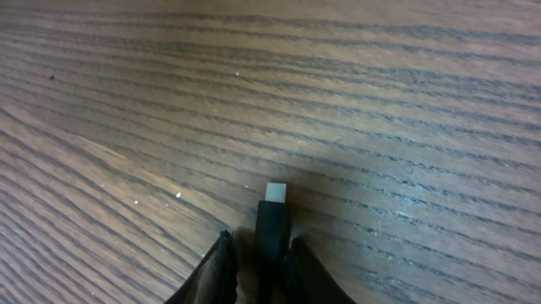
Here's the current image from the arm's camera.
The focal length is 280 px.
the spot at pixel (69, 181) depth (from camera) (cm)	12.6
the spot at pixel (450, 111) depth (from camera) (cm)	10.2
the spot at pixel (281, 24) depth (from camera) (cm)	12.6
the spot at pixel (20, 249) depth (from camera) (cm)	12.2
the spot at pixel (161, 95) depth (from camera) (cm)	12.8
